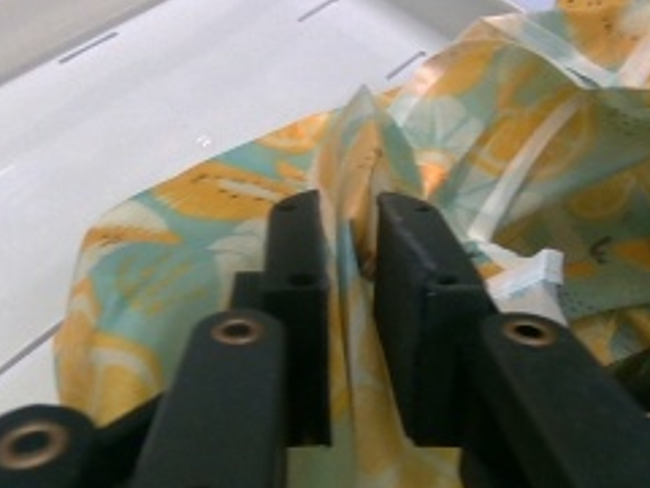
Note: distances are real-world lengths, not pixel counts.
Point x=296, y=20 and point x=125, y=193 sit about 14.9 cm from each other.
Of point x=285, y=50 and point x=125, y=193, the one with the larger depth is point x=285, y=50.
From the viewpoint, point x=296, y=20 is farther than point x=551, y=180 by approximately 16.3 cm.
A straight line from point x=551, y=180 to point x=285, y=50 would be 19.1 cm long.
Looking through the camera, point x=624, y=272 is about 19.9 cm away.
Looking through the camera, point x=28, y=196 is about 24.3 cm away.
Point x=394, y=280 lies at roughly 9.7 cm from the camera.
